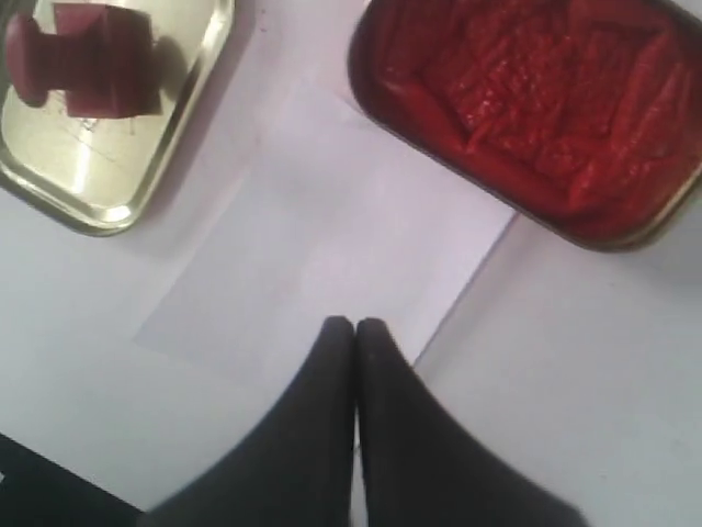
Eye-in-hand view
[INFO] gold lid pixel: [121, 177]
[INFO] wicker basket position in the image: Not visible.
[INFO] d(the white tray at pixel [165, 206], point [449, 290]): Not visible.
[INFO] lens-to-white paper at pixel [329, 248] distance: 23.6 cm.
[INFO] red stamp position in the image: [81, 60]
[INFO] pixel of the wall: Not in view.
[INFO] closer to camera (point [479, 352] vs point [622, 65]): Point [622, 65].
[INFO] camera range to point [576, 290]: 22.9 cm.
